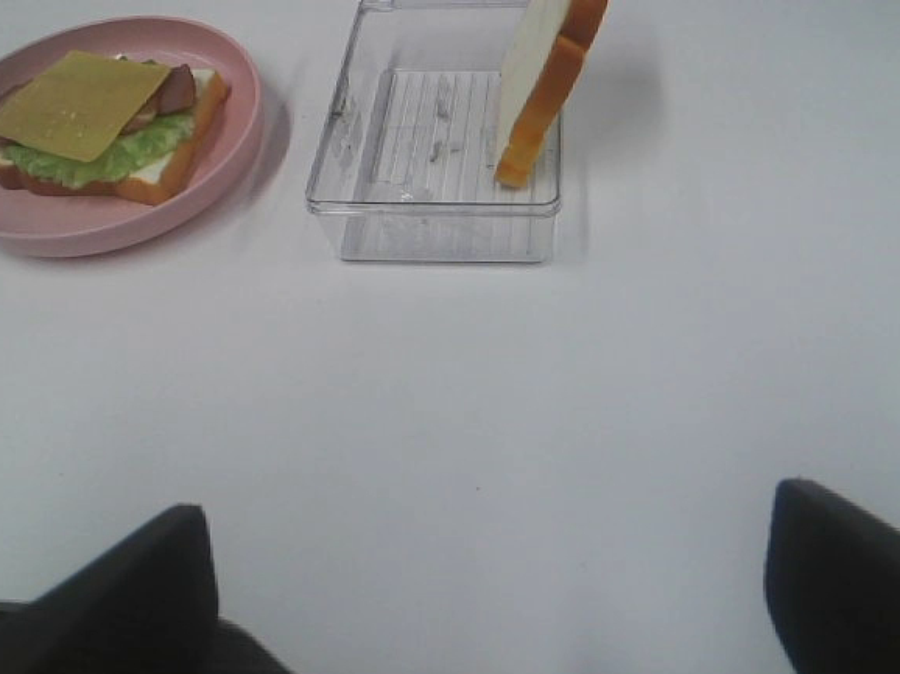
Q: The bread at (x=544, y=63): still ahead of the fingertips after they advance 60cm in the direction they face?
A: no
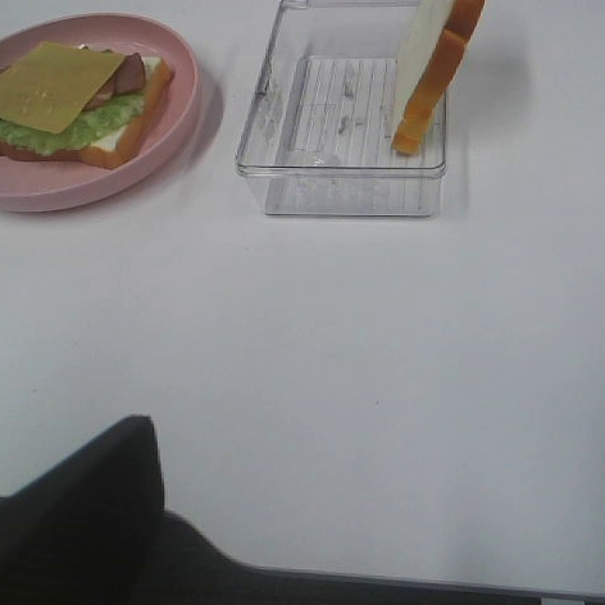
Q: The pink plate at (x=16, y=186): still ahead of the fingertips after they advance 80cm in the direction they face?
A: no
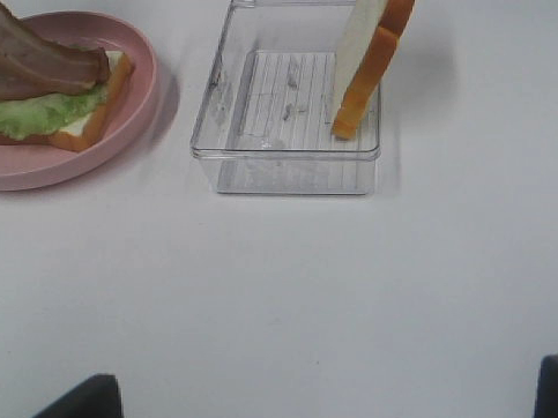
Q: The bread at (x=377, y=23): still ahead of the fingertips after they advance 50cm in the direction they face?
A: no
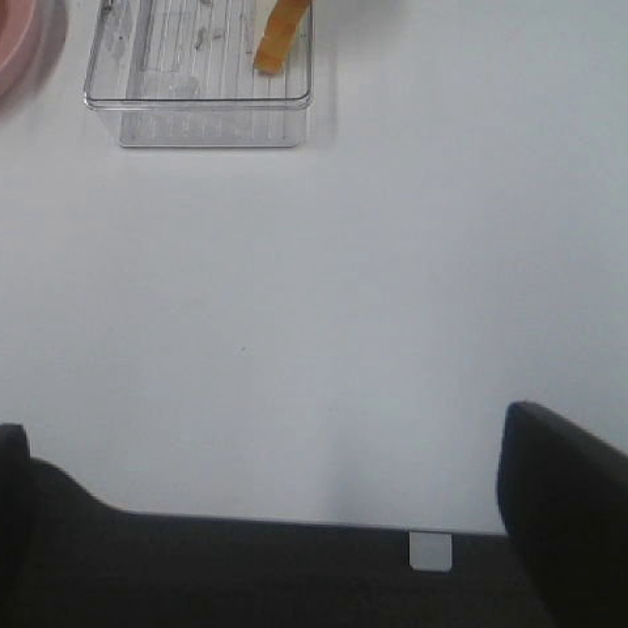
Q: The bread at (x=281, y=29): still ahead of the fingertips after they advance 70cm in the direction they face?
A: no
